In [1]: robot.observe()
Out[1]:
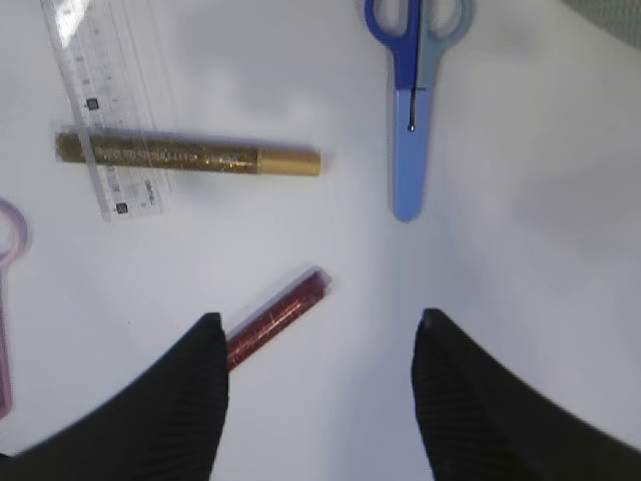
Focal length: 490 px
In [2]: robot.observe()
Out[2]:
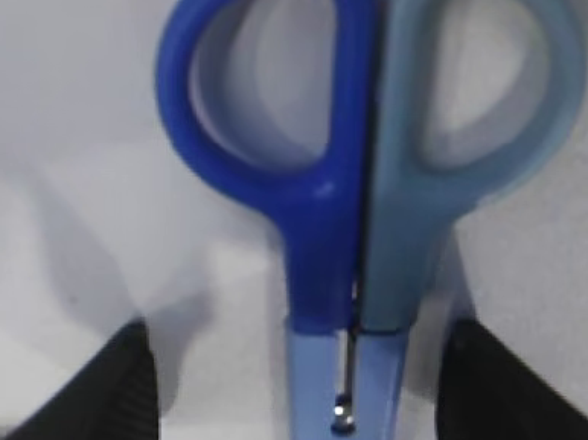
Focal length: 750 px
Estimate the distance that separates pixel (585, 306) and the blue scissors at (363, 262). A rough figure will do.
Approximately 4 cm

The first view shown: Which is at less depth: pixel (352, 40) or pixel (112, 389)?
Pixel (352, 40)

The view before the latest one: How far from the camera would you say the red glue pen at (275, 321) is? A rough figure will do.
Approximately 27 cm

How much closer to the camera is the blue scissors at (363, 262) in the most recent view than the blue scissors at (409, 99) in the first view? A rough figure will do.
15 cm

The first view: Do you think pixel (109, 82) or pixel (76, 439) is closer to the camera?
Pixel (76, 439)

